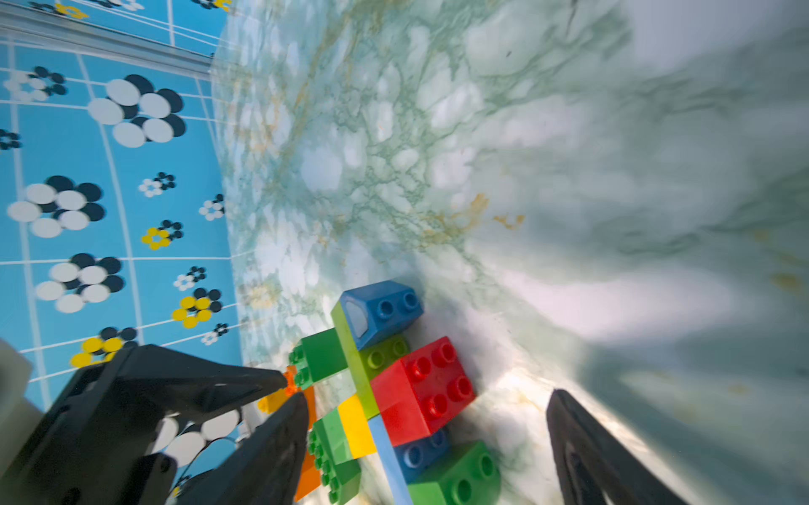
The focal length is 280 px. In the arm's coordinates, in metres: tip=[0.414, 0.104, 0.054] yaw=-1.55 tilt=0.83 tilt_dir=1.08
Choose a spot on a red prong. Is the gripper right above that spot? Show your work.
Red prong: pixel (423, 390)
Spot straight below the gripper: (485, 364)
Error right in the picture ≈ -0.015 m
Error up in the picture ≈ -0.008 m
Picture right, in the arm's axes = (cos(yaw), sin(yaw)) = (cos(-1.55), sin(-1.55)) = (0.021, -1.000)
Picture up, in the arm's axes = (-sin(yaw), cos(yaw)) = (1.000, 0.021)
Move = error right * picture right + error up * picture up = -0.015 * (0.021, -1.000) + (-0.008) * (1.000, 0.021) = (-0.008, 0.015) m
New position = tip + move = (0.414, 0.104) + (-0.008, 0.015) = (0.406, 0.119) m
Length of the move = sqrt((-0.008)^2 + 0.015^2) = 0.017 m
Lined up (within 0.02 m)? 0.017 < 0.02, so yes
